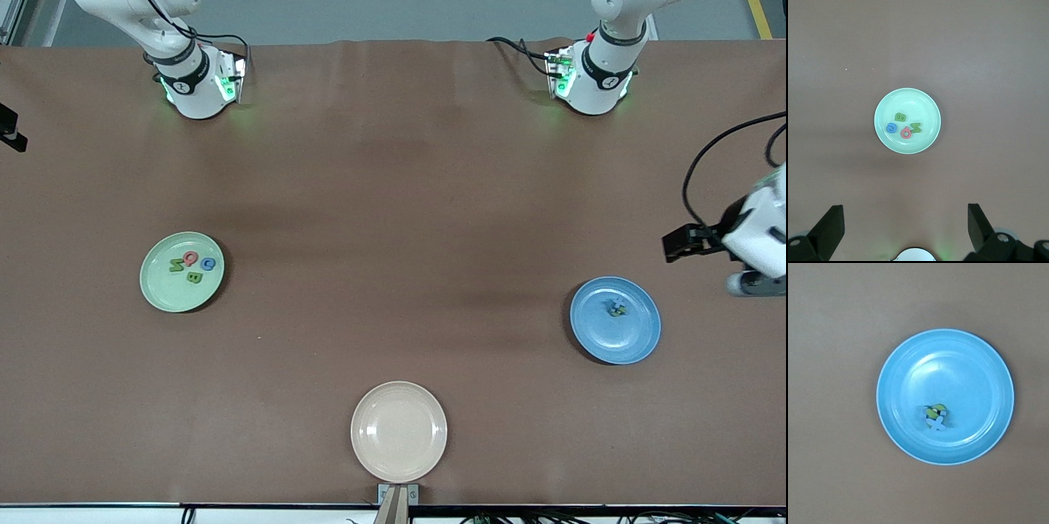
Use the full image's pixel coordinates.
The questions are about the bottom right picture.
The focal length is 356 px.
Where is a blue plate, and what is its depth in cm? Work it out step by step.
Position in the image: (968, 372)
Edges: (876, 397), (1014, 397)
Span in the image = 1014 - 876 = 138 px
Physical span ≈ 20.1 cm
Distance from the camera = focal length × physical span / span in the image = 356 × 20.1 / 138 = 51.9 cm
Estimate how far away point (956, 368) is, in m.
0.528
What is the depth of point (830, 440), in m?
0.561
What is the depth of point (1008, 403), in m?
0.518
